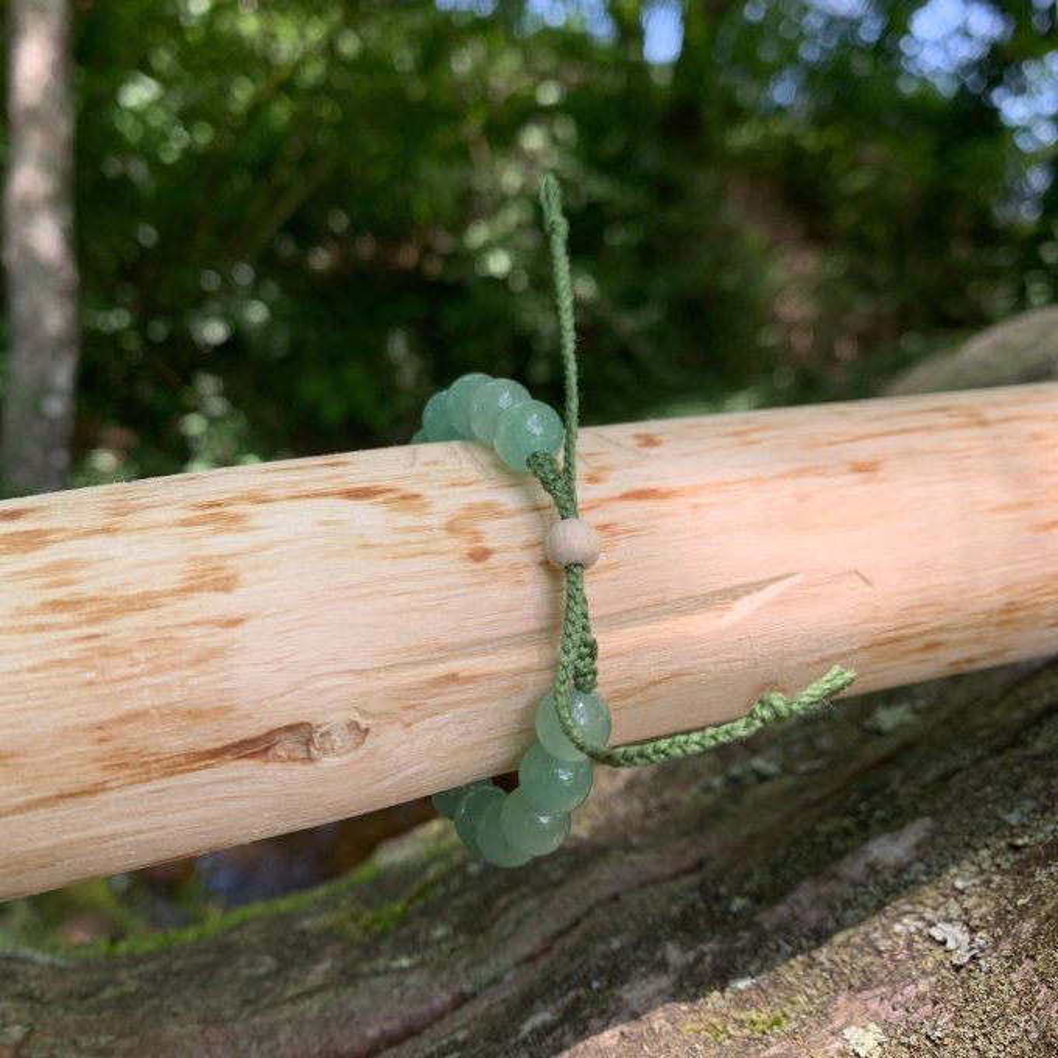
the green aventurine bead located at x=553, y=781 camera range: 20.0 centimetres
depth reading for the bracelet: 19.4 centimetres
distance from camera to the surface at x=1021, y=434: 23.3 centimetres
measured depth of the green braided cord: 19.5 centimetres
